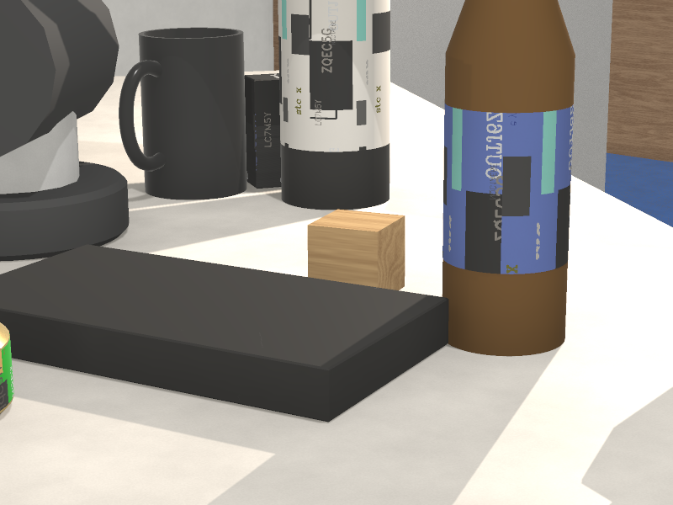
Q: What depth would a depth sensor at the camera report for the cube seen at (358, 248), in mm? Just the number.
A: 747
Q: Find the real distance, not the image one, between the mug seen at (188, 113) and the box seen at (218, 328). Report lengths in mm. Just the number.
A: 373
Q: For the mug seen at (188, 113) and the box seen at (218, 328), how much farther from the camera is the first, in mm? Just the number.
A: 347
